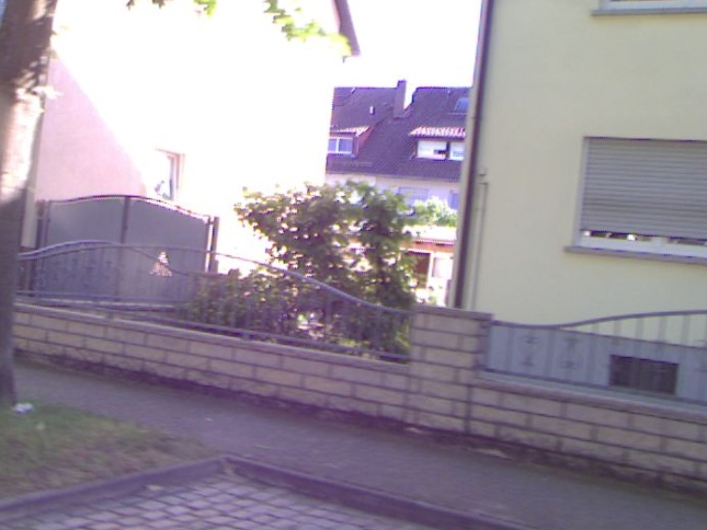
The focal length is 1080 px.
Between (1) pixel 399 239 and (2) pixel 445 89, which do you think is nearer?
(1) pixel 399 239

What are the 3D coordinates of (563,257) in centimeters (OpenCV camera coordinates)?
(255, -8, 1356)

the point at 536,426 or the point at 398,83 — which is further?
the point at 398,83

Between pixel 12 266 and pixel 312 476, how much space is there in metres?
2.38

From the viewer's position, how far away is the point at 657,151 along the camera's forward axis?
43.3 ft

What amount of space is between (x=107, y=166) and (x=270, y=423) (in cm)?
1124

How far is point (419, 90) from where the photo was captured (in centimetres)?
6360

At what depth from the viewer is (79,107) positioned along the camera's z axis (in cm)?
1837

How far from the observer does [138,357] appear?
1029 centimetres

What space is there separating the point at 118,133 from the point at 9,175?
41.8ft

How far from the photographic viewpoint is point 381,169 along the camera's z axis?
5848 centimetres

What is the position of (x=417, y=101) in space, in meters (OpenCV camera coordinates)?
(3.53, -9.10, 62.96)

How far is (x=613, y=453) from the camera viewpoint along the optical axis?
325 inches

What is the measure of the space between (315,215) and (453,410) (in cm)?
679

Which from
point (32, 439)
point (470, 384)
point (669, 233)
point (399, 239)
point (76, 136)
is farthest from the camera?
point (76, 136)

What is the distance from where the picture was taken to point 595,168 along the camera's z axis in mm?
13515

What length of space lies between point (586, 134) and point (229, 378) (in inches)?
235

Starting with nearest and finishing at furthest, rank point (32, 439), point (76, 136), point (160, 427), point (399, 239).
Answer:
point (32, 439) → point (160, 427) → point (399, 239) → point (76, 136)

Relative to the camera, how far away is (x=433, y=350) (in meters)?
8.90

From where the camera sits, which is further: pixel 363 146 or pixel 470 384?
pixel 363 146

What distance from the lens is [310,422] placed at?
9.24 m

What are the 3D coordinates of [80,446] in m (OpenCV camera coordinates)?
(-1.74, 1.10, 6.71)

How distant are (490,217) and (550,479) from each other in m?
6.28
